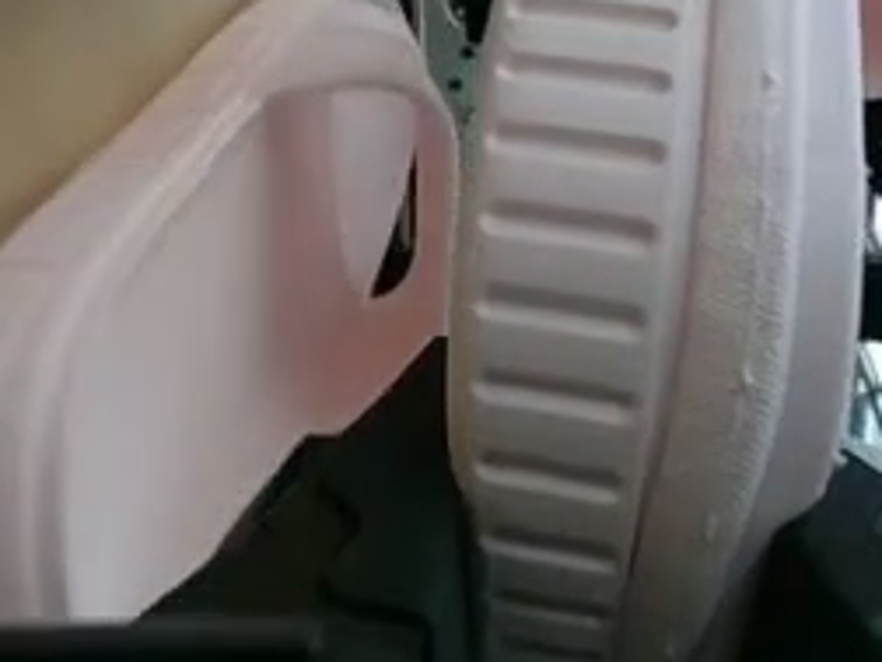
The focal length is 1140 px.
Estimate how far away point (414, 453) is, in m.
0.080
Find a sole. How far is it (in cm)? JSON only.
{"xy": [652, 327], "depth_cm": 7.2}
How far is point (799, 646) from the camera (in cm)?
6.3
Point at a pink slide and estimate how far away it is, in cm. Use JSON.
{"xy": [173, 338], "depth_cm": 23.0}
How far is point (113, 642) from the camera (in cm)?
3.5
